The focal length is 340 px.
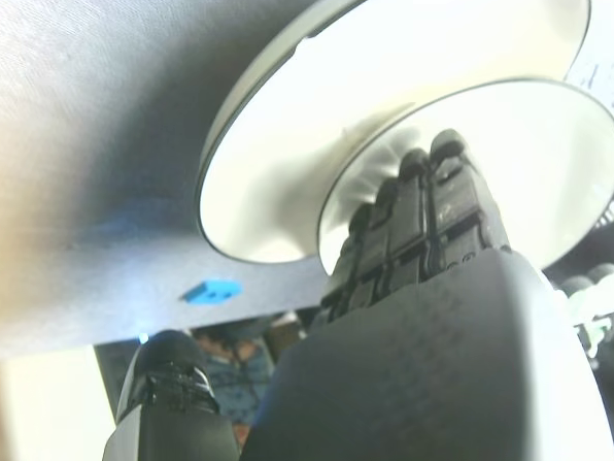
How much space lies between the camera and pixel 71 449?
0.41 m

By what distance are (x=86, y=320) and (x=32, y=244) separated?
0.11 m

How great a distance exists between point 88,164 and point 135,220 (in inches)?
1.67

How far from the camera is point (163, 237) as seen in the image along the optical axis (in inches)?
7.47

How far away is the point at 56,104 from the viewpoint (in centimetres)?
10.5

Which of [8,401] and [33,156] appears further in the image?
[8,401]

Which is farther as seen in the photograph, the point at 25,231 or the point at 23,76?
the point at 25,231

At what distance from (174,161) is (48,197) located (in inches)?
1.81

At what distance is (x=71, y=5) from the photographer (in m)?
0.09

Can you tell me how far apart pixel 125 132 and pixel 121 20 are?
3.9cm

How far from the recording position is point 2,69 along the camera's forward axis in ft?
0.30

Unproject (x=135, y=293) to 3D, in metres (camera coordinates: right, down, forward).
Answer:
(-0.114, 0.042, 0.235)

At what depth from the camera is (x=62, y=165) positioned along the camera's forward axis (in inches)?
4.86

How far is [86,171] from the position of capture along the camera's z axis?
130mm

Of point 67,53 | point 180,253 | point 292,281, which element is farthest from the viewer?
point 292,281

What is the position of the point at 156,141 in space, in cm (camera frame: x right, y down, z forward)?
(-5.5, -3.2, 13.2)

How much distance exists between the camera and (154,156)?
0.451 ft

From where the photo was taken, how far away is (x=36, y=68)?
9.4 cm

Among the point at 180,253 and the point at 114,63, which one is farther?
the point at 180,253

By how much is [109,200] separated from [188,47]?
7.5cm

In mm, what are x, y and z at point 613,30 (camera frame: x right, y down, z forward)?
(189, -124, 195)

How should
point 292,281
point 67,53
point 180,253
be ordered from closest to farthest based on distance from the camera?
point 67,53 < point 180,253 < point 292,281

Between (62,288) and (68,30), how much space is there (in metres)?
0.15
